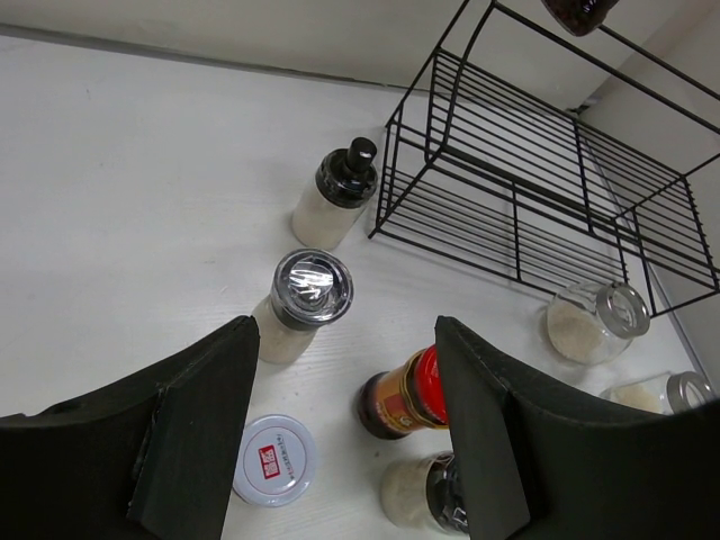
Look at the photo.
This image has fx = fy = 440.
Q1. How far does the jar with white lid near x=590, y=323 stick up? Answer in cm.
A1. 10.3

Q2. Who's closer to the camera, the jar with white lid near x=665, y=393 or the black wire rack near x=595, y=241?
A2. jar with white lid

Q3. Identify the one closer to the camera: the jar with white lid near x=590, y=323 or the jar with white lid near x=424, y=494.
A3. jar with white lid near x=424, y=494

